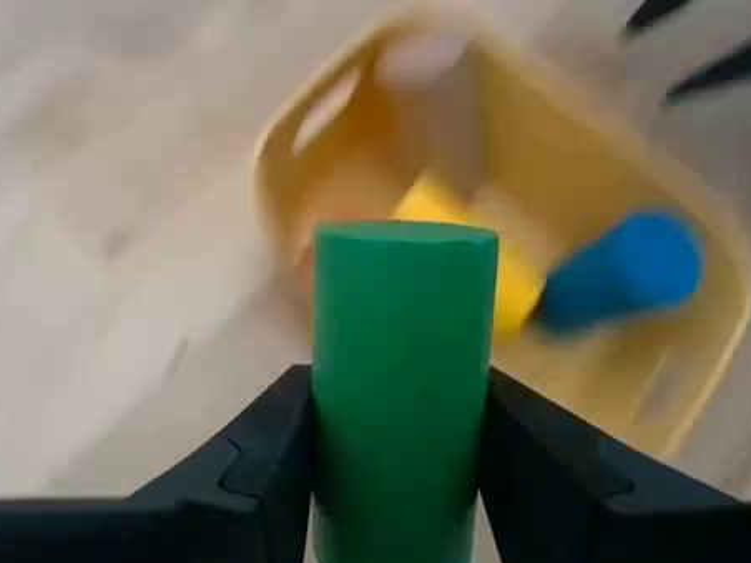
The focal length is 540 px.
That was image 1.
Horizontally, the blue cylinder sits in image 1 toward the right.
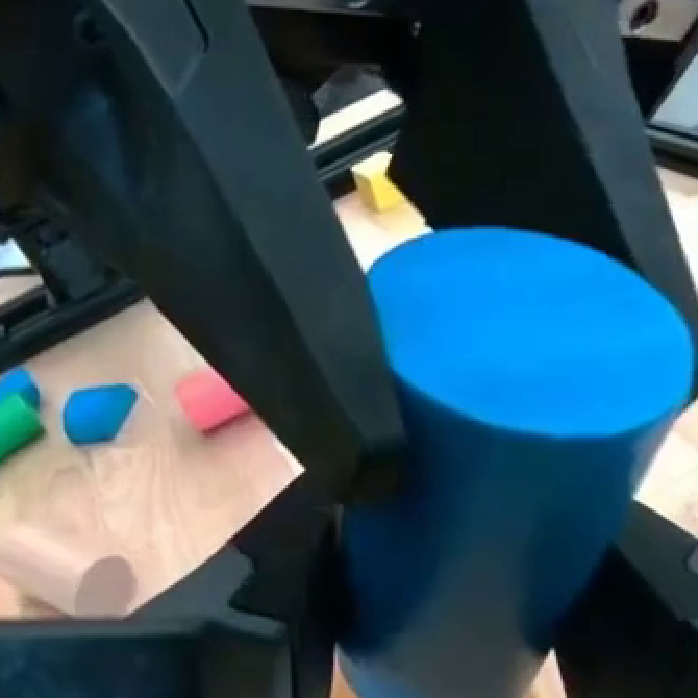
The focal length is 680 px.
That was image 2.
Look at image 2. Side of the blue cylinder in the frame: right.
